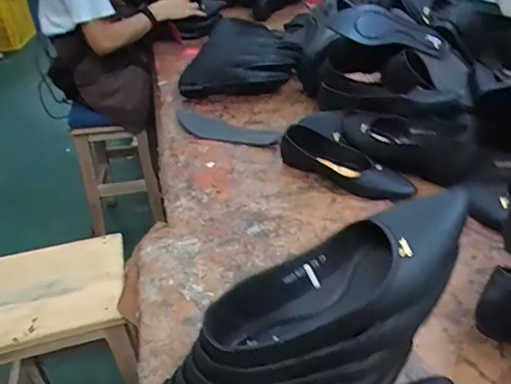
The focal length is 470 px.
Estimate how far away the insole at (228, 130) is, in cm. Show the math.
Endpoints: (176, 116), (279, 139)
Physical size ≈ 23.1 cm
Size in pixels = sqrt((279 - 176)^2 + (139 - 116)^2) = 106 px
Depth = focal length * physical size / size in pixels = 470 * 23.1 / 106 = 102.4 cm
